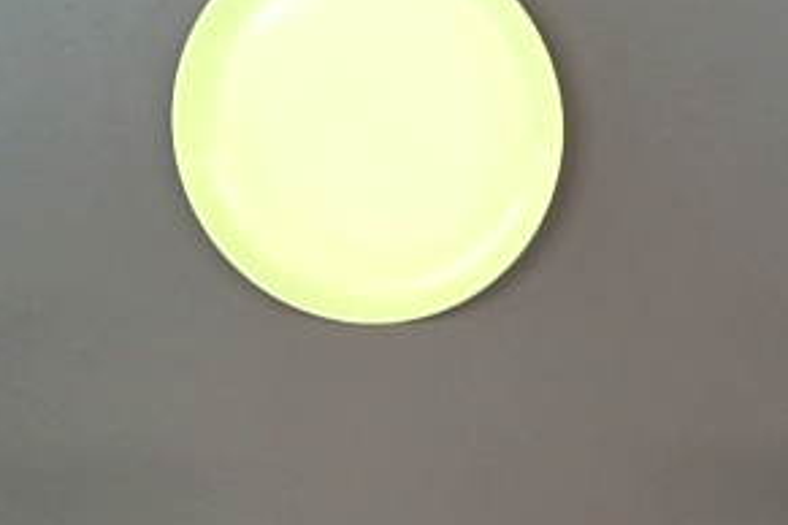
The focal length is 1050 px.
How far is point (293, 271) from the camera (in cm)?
51.8
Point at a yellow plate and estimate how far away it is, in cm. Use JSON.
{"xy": [369, 109], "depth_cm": 50.0}
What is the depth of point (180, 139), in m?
0.50
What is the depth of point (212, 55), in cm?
49.1
